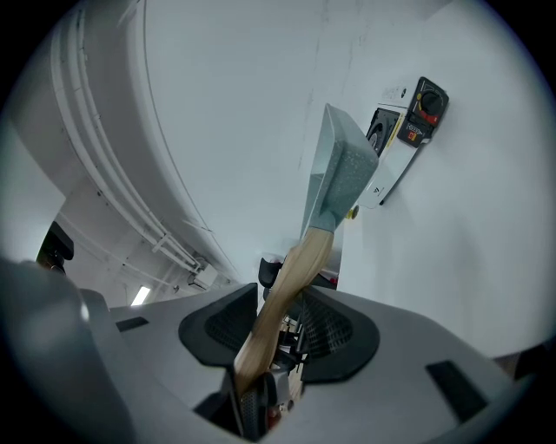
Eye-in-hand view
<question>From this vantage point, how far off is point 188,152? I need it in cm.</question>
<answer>It's roughly 81.1 cm from the lens.</answer>
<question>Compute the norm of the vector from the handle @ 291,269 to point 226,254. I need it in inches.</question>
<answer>I'd say 105.3 in.</answer>
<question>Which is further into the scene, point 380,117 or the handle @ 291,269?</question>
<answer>Probably point 380,117.</answer>
